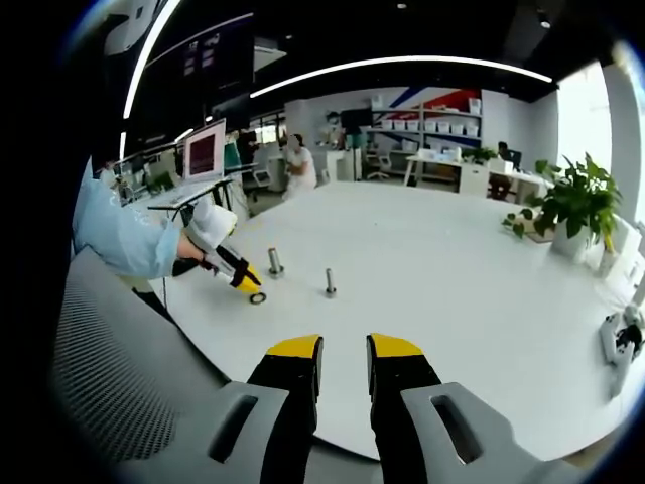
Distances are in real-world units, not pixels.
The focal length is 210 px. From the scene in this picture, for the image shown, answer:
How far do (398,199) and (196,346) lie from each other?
3.028 feet

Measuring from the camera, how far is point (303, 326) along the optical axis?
0.330m

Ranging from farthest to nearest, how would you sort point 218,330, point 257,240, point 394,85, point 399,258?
point 394,85, point 257,240, point 399,258, point 218,330

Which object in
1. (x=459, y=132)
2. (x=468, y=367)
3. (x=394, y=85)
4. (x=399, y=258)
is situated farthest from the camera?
(x=394, y=85)

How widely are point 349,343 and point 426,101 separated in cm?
579.1

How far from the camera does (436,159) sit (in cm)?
269.7

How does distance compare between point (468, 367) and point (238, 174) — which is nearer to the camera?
point (468, 367)

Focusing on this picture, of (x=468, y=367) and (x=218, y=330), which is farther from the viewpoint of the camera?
(x=218, y=330)

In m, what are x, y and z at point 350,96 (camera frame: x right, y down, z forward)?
(0.381, -4.061, 4.993)

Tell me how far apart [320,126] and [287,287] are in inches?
244.68

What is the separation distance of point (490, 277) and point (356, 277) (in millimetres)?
314

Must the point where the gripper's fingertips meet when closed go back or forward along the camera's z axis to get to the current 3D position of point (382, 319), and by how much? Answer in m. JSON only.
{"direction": "forward", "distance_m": 0.206}

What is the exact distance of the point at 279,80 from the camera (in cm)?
420.8

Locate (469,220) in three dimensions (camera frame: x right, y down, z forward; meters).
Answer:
(0.492, -0.075, 0.680)

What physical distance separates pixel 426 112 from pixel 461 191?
3.061m

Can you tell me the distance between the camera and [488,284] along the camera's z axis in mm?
369

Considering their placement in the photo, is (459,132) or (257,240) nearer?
(257,240)

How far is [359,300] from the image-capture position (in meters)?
0.379

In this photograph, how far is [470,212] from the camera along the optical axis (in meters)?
0.759

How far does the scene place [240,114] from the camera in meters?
1.546

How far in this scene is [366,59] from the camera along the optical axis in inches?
123.84

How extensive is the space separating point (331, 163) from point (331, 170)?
13.0 cm

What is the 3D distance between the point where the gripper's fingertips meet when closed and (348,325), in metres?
0.218

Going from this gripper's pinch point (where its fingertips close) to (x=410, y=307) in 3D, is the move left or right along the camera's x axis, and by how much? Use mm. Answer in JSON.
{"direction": "right", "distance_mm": 121}

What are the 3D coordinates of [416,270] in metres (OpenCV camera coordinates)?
(0.177, 0.067, 0.445)

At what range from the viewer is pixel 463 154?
2759 mm

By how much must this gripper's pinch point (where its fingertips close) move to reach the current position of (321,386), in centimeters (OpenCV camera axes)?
(-3.1, 13.6, 10.3)
